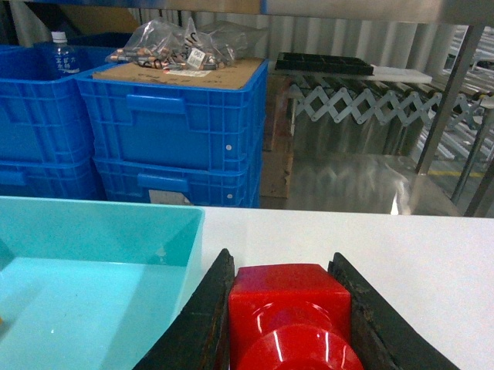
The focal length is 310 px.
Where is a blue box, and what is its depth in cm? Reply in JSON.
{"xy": [100, 275], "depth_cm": 42.3}
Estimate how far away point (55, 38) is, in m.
0.806
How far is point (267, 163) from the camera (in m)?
1.055
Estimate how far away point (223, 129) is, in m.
0.564
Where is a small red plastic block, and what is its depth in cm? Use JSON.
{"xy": [290, 310], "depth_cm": 7.7}
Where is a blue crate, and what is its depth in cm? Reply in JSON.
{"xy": [151, 123], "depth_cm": 57.7}
